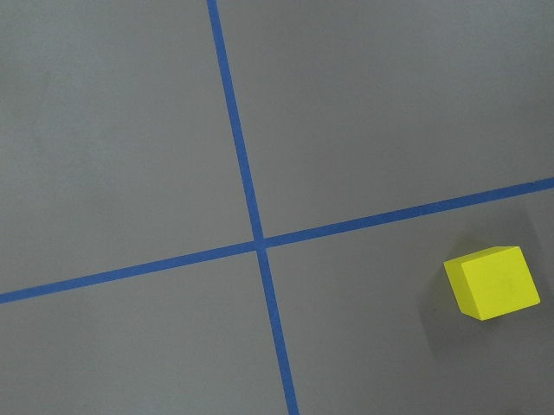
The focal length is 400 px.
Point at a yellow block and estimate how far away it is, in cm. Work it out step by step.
Pixel: (491, 280)
Edges: (455, 294), (528, 271)
Size in pixels = √((528 − 455)² + (294 − 271)²) = 77 px
True size ≈ 6.5 cm
Distance from the camera = focal length × true size / size in pixels = 400 × 6.5 / 77 = 33.8 cm
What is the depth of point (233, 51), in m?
0.42
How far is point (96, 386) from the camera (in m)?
0.41
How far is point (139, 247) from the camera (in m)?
0.41
